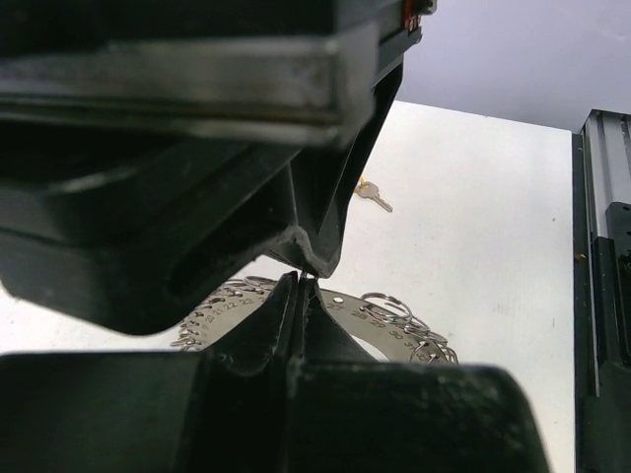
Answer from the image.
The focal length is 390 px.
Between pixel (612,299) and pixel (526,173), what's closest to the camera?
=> pixel (612,299)
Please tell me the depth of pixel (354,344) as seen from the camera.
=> about 3.3 inches
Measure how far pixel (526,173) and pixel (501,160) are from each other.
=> about 1.4 inches
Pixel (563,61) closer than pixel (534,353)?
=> no
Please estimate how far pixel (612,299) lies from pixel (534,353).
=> about 3.9 inches
